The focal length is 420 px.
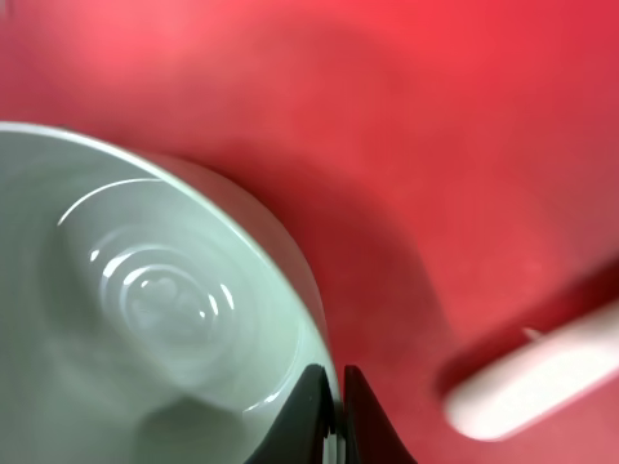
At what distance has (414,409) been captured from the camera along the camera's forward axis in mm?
131

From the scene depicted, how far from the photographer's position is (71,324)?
135 mm

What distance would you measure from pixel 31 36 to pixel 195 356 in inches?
4.01

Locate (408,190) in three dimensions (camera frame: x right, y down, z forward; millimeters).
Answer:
(26, -11, 110)

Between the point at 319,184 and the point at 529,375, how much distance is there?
77 mm

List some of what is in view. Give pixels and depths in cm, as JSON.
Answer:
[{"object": "bowl", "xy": [92, 297], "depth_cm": 13.5}, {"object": "white spoon", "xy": [593, 361], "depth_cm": 10.6}]

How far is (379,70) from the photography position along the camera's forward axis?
0.102 m

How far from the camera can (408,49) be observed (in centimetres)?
9.9

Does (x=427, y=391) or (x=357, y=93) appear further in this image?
(x=427, y=391)

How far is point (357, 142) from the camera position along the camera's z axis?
0.355 feet

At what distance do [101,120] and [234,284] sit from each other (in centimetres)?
5.9

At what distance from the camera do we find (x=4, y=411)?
124 millimetres

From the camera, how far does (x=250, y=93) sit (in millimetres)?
109

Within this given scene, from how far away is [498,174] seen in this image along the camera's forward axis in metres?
0.104

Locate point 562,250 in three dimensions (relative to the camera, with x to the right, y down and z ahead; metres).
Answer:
(0.067, 0.005, 0.107)

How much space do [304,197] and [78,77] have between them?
7.0cm
